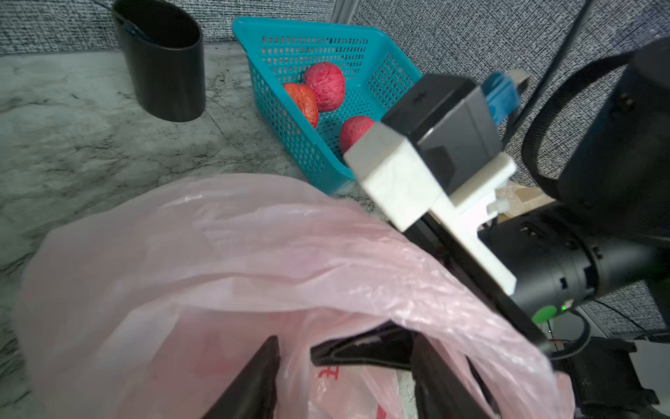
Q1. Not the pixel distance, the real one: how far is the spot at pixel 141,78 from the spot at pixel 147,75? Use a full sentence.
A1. The vector from the spot at pixel 141,78 to the spot at pixel 147,75 has a length of 0.5 inches.

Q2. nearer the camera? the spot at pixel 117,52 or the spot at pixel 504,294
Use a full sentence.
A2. When the spot at pixel 117,52 and the spot at pixel 504,294 are compared by distance to the camera, the closer is the spot at pixel 504,294.

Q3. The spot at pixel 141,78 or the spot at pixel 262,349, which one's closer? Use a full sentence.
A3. Depth-wise, of the spot at pixel 262,349 and the spot at pixel 141,78, the nearer is the spot at pixel 262,349.

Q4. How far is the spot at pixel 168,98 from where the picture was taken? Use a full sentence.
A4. By my estimate, the spot at pixel 168,98 is 11.1 inches from the camera.

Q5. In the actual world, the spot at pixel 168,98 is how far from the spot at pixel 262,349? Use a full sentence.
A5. The distance separating the spot at pixel 168,98 and the spot at pixel 262,349 is roughly 12.7 inches.

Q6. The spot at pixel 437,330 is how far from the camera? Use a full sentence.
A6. Along the camera's viewing axis, the spot at pixel 437,330 is 3.0 inches out.

